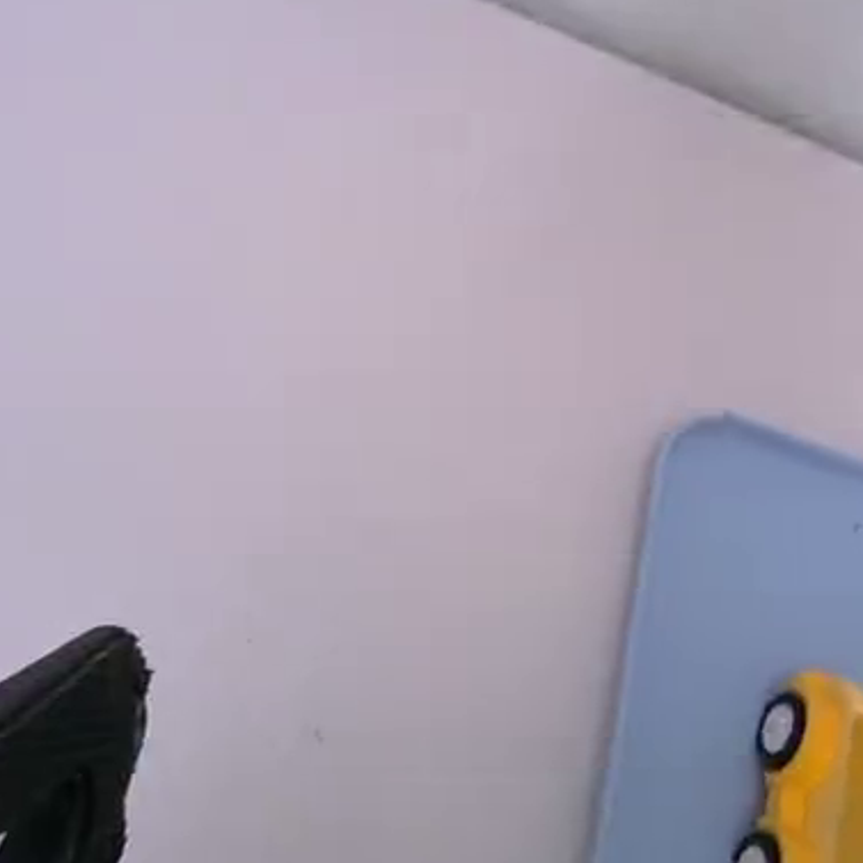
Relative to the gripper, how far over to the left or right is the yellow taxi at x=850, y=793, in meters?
right by 0.10

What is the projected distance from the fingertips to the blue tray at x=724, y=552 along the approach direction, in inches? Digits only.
9

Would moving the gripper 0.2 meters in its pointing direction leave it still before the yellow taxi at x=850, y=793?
No.

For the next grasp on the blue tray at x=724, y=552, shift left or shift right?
right

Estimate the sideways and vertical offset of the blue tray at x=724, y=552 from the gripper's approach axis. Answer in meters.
right by 0.07, then down by 0.16

